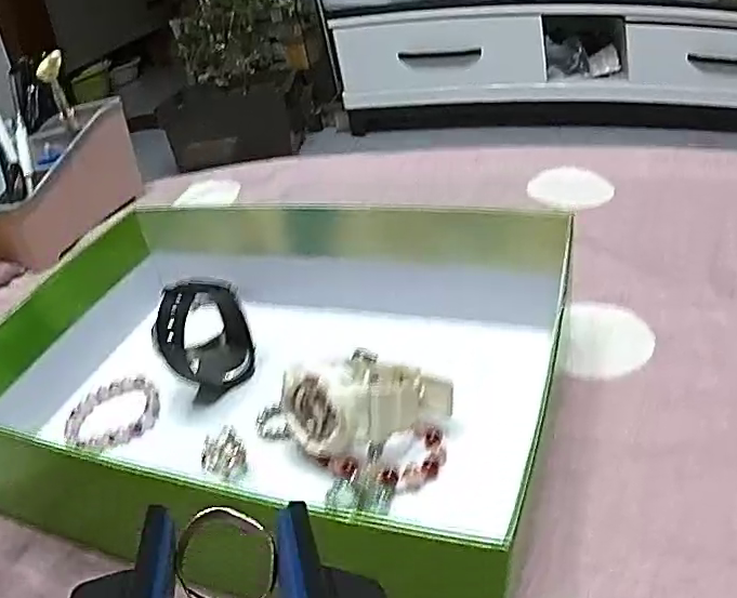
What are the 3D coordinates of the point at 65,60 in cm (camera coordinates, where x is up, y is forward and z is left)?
(121.0, 287.9, 142.4)

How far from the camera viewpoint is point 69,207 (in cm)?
55.6

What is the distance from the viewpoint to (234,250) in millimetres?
410

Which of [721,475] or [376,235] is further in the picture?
[376,235]

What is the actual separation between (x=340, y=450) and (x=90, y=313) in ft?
0.631

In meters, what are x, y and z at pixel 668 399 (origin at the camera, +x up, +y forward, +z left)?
(-0.047, 0.313, -0.155)

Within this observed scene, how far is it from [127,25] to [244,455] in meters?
3.685

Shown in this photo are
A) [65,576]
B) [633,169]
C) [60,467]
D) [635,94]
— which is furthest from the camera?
[635,94]

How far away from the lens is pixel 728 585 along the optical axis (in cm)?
22.0

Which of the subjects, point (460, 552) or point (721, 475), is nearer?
point (460, 552)

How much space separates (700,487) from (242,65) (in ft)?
6.528

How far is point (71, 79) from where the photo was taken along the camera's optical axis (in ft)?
9.579

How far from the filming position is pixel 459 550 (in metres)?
0.178

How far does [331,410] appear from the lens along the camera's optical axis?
28.7 centimetres

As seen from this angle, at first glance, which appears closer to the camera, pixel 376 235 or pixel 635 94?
pixel 376 235

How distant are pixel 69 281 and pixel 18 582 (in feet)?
0.595

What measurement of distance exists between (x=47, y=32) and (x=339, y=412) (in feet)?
9.570

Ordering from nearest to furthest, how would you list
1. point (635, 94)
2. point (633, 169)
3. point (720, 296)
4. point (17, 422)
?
point (17, 422), point (720, 296), point (633, 169), point (635, 94)

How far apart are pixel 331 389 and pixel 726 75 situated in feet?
6.088

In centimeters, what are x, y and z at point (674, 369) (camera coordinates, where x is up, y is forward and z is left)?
(-3.4, 33.2, -16.7)

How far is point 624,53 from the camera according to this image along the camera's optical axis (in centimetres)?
169.9

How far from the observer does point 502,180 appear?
1.800ft

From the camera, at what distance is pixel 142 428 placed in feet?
1.106
